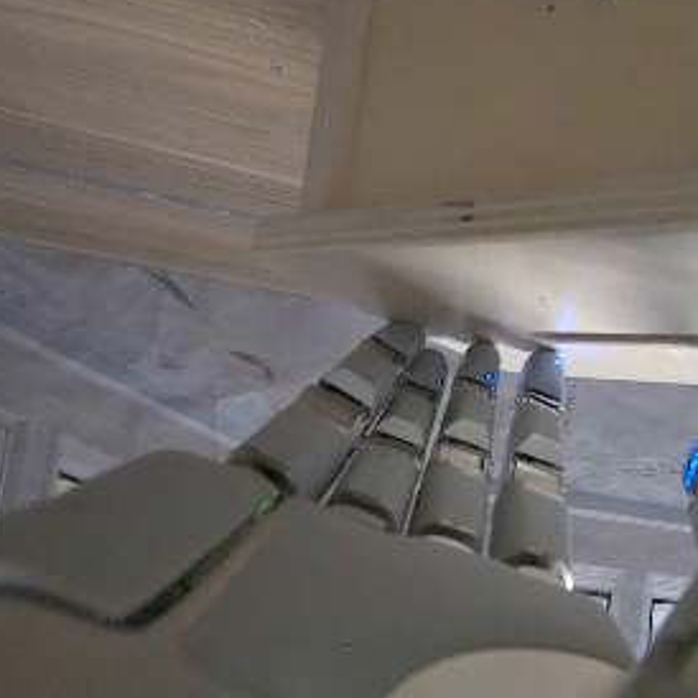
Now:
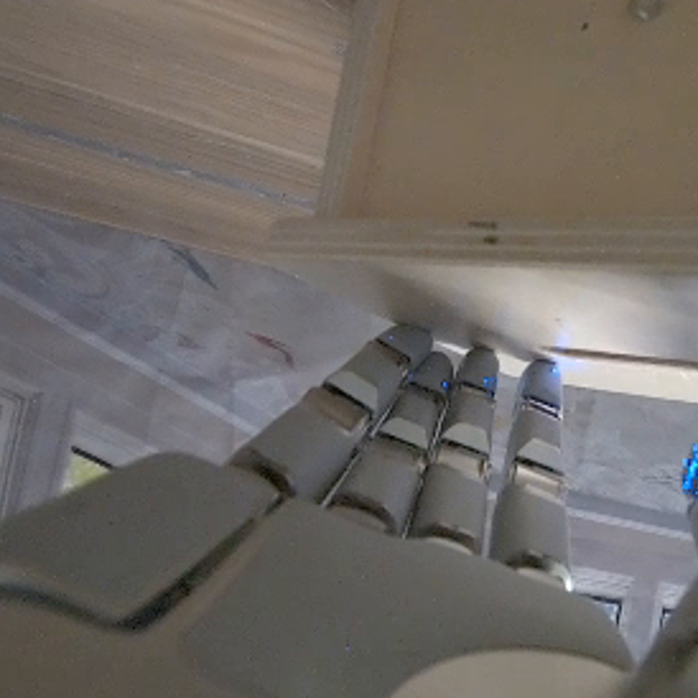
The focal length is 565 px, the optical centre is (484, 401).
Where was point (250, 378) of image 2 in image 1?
[232, 395]
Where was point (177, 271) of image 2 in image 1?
[154, 294]
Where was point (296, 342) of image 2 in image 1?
[277, 357]
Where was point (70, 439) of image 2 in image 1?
[56, 465]
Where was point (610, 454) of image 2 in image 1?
[592, 449]
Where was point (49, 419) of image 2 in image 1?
[35, 446]
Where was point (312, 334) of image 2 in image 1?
[292, 348]
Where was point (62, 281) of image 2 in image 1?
[42, 311]
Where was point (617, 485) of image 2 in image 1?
[601, 478]
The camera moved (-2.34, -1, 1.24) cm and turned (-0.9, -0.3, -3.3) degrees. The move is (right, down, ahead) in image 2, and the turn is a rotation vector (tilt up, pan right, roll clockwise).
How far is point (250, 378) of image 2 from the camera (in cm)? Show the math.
In image 1: (232, 395)
Lens distortion: small
Corrected for the turn = (232, 395) rotated by (0.9, 0.3, 3.3) degrees = (236, 372)
Disparity in x = 236 − 250 = -14 px
Pixels from centre = 236 − 484 = -248 px
Depth = (focal length × move right − pixels from centre × move ahead) / disparity = (565 × (-2.34) − (-248) × 1.24) / (-14) = (-1322.1 − (-307.52)) / (-14) = -1014.58 / (-14) = 72.5 cm
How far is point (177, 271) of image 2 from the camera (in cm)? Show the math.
In image 1: (154, 294)
Lens distortion: small, but non-square pixels can throw off triangulation
Estimated depth ≈ 71.4 cm
